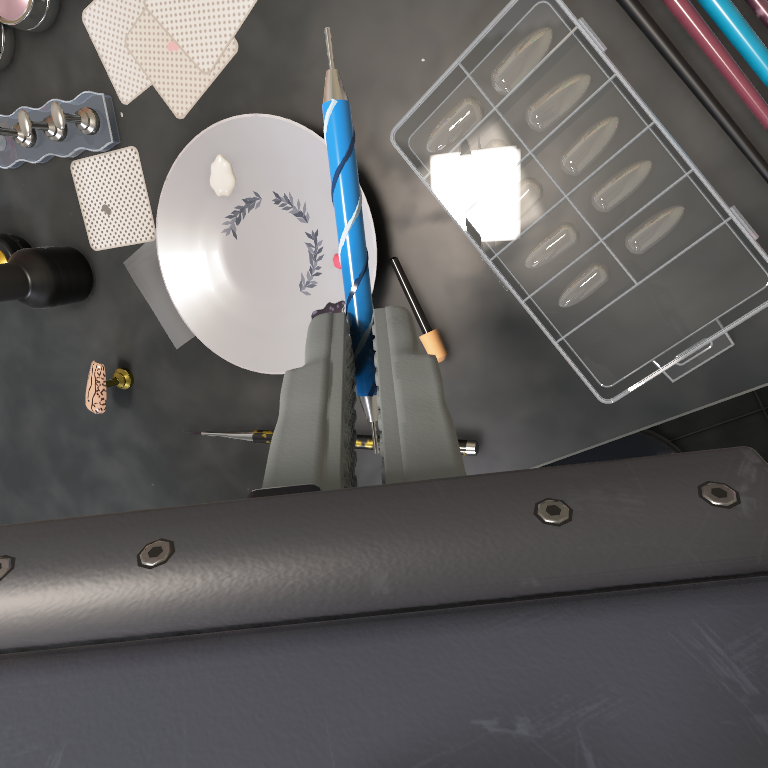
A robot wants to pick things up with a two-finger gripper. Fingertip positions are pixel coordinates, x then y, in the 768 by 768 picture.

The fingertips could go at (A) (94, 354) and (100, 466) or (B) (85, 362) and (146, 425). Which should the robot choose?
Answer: B

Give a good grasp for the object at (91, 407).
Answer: [[117, 436], [120, 320]]

